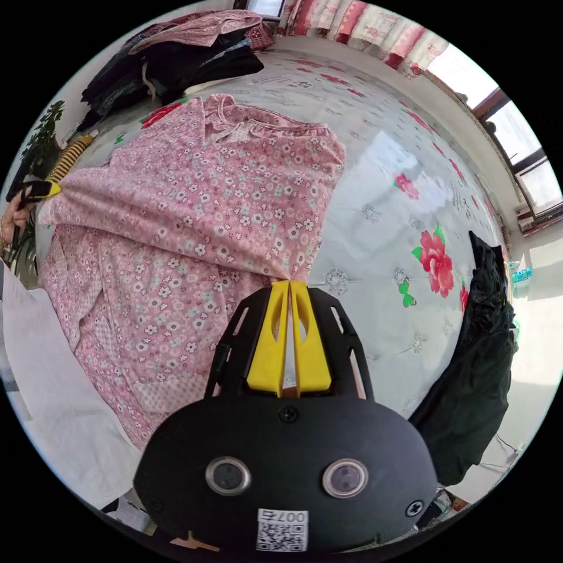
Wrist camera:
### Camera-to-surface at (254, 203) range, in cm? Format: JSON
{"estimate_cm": 17.7}

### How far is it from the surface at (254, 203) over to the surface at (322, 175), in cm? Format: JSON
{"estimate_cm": 10.1}

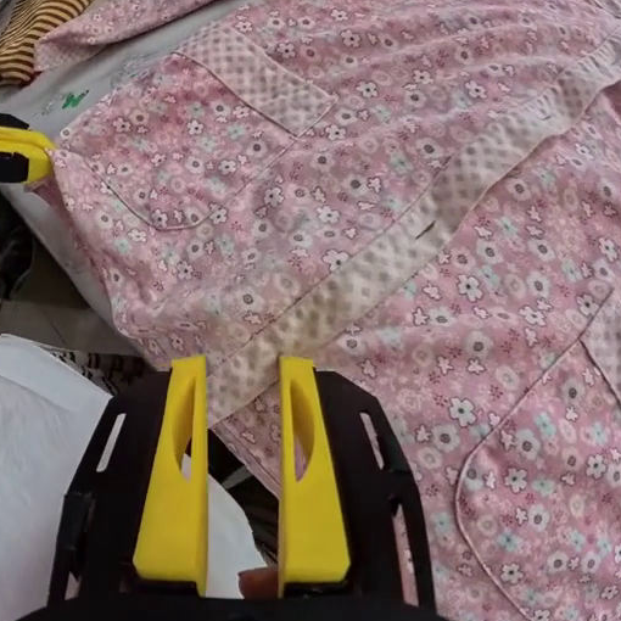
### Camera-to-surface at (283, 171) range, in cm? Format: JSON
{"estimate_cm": 19.8}

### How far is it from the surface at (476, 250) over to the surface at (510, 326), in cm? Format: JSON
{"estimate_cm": 4.0}

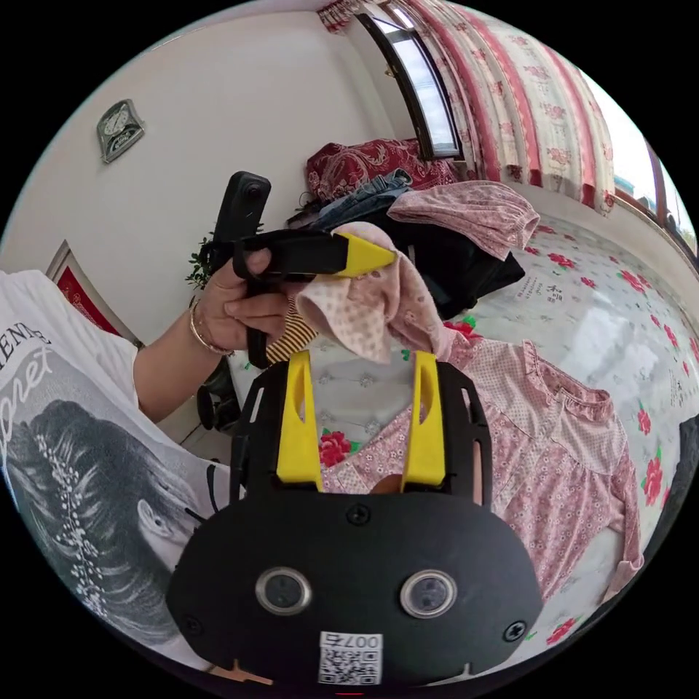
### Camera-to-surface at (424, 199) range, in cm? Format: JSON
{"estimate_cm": 40.6}

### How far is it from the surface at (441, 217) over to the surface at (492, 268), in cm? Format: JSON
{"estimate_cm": 21.8}

